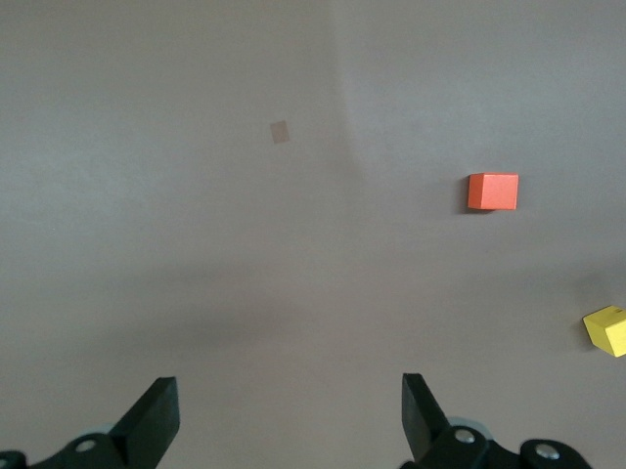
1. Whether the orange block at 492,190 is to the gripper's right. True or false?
true
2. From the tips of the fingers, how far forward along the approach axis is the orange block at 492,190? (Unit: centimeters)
roughly 35.8 centimeters
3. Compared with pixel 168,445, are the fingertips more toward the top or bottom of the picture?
top
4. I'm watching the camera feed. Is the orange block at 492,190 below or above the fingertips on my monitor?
above
